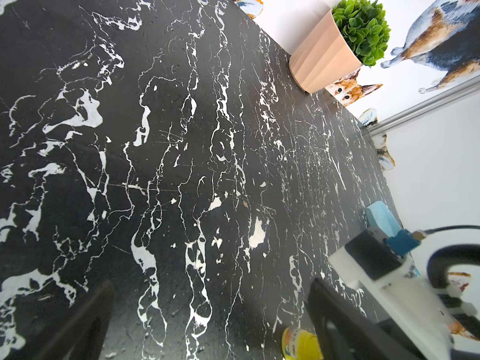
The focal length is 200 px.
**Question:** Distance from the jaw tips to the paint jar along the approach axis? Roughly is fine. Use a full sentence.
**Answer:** Along where the gripper points, the separation between its tips and the paint jar is 53 mm.

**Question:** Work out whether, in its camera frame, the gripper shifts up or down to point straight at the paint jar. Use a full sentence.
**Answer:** In this camera frame, the fingers aim at the paint jar once they move down.

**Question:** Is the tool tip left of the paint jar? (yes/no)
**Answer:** yes

